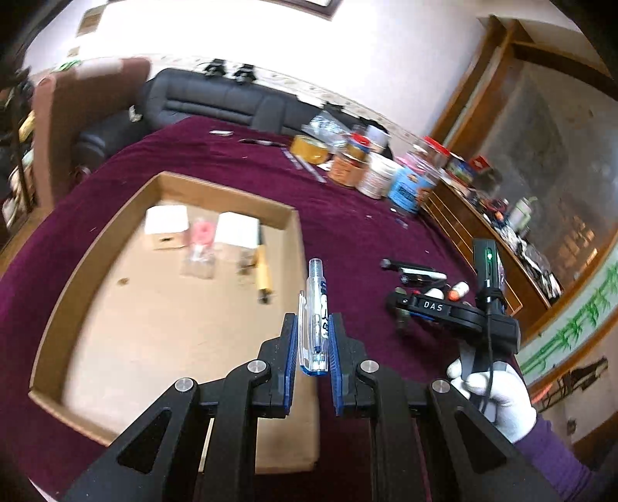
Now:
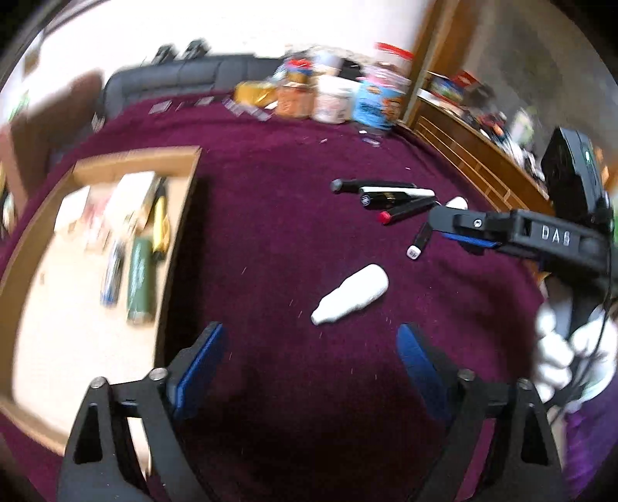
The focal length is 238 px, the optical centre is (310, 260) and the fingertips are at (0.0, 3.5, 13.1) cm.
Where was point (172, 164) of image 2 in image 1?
[269, 212]
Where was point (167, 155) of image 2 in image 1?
[266, 202]
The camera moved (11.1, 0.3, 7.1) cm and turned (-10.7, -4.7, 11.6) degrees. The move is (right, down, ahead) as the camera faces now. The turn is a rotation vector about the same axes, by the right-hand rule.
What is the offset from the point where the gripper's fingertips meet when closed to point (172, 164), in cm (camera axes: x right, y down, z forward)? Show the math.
Match in image 1: (269, 212)
Lens distortion: too large to triangulate
Depth ≈ 22.8 cm
Right of the camera ≈ -16.3 cm
Down from the camera ≈ -11.4 cm
Offset = (right, down, depth) − fingertips = (-16.3, -11.4, 22.8) − (0.0, 3.5, 13.1) = (-16.3, -14.9, 9.7) cm
Between the fingers? no
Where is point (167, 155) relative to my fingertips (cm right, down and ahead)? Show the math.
Match in image 1: (266, 202)
Lens distortion: too large to triangulate
Depth ≈ 21.9 cm
Right of the camera ≈ -16.6 cm
Down from the camera ≈ -12.2 cm
Offset = (right, down, depth) − fingertips = (-16.6, -12.2, 21.9) − (0.0, 3.5, 13.1) = (-16.6, -15.7, 8.8) cm
Between the fingers? no
